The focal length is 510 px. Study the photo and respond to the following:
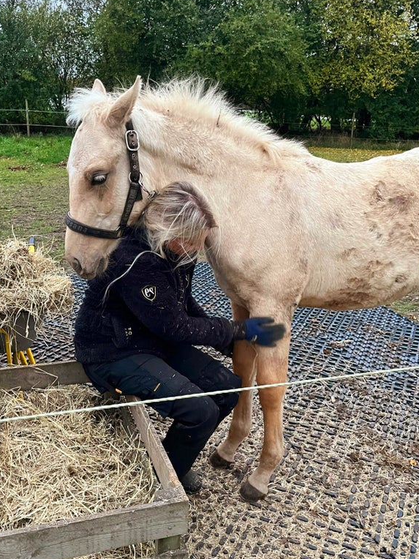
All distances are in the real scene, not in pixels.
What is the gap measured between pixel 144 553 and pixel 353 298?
181cm

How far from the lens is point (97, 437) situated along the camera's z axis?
8.80 feet

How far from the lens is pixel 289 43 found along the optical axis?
20.6m

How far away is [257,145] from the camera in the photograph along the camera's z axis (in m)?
2.82

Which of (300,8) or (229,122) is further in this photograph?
(300,8)

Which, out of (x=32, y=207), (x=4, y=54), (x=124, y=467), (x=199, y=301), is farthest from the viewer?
(x=4, y=54)

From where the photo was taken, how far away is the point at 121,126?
2408mm

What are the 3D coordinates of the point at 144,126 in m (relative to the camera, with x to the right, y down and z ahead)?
(-0.32, -0.74, 2.48)

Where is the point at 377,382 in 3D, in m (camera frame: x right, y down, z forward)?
(1.45, 0.89, 4.35)

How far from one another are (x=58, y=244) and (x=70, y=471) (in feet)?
17.0

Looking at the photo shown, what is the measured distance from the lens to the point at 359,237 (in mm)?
2863

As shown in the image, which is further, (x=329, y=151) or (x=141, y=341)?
(x=329, y=151)

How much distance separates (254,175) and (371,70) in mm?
22249

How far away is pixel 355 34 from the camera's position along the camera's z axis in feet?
73.9

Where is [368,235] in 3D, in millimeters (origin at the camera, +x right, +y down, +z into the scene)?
(895, -242, 2880)

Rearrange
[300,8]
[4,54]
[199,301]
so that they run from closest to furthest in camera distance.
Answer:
[199,301], [4,54], [300,8]

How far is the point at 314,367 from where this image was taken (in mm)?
4525

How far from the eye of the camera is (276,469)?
3.26m

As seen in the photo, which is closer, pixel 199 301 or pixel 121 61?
pixel 199 301

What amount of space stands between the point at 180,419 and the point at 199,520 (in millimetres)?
724

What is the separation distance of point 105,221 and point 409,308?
4709 millimetres

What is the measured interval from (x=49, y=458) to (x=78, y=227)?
3.86ft

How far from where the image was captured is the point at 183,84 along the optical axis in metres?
2.78
